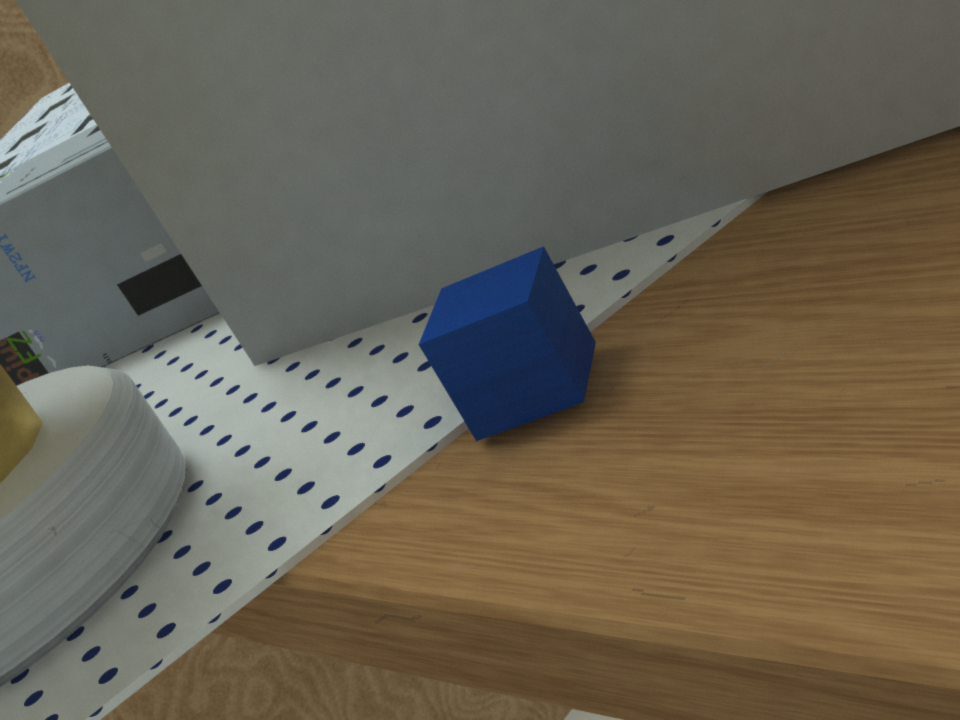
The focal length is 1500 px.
1. Roughly how much farther back than the surface at (304, 181) is the surface at (158, 244), in mm? Use a full sentence.
Relative to the surface at (304, 181), the surface at (158, 244) is further back by 103mm.
2. Determine the distance from the surface at (212, 325) to the cube near (509, 345). In mm, please. Tell me briefly.
Straight-line distance, the surface at (212, 325) to the cube near (509, 345): 228mm.
3. Roughly how far is the surface at (802, 69) from the surface at (153, 5) in the actual scene, in mm? Use a full sentence.
A straight line from the surface at (802, 69) to the surface at (153, 5) would be 180mm long.
4. Tell me the distance between the camera and the cube near (509, 345). In mm, please. Use a full sentence.
The range from the camera to the cube near (509, 345) is 342mm.
